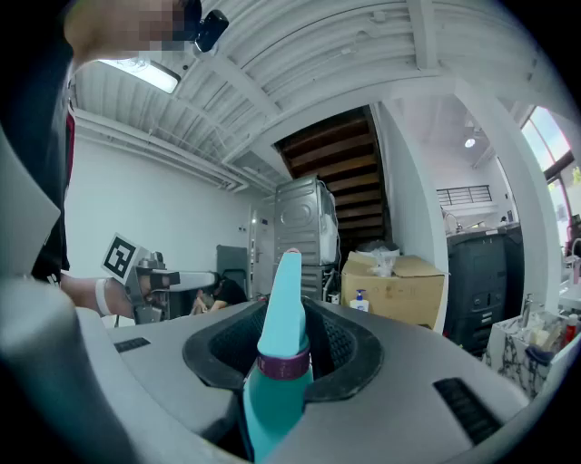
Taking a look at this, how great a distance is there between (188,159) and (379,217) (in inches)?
123.77

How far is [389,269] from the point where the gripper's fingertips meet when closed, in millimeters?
825

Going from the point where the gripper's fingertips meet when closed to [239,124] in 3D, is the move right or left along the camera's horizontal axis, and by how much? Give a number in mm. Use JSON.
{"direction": "left", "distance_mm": 646}

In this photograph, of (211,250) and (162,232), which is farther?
(211,250)

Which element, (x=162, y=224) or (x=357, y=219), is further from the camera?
(x=357, y=219)

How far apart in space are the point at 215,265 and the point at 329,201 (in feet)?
6.519

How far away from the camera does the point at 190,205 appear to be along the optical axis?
6.051 ft

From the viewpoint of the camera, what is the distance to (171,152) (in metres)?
1.343

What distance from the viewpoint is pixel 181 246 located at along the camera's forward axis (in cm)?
167.4

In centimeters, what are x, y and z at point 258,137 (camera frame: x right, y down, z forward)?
(-38.4, -113.5, 145.3)

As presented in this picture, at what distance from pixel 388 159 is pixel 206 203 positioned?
9.258ft

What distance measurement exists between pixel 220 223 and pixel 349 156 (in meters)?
2.289

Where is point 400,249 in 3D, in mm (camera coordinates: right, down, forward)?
(1509, 257, 1568)

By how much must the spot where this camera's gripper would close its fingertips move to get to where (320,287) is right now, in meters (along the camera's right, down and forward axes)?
(0.245, 0.401, 0.928)

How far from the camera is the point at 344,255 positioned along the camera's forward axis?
259.5 cm

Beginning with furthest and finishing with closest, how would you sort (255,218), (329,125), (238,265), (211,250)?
(255,218)
(238,265)
(211,250)
(329,125)

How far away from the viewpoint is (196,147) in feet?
5.522

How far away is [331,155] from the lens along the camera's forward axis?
1.633 m

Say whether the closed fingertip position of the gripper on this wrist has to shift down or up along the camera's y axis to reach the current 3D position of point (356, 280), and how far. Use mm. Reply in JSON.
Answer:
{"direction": "down", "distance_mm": 210}

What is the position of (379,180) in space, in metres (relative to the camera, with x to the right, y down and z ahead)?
(1.251, -0.699, 1.653)

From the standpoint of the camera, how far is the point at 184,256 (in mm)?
1693

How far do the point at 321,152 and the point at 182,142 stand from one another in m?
2.064

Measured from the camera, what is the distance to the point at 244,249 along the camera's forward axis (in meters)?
2.468

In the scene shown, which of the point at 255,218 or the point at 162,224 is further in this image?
the point at 255,218

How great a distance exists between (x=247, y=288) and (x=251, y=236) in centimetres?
107.0

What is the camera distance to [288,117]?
3.980ft

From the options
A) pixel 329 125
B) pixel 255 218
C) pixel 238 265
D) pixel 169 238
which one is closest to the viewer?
pixel 329 125
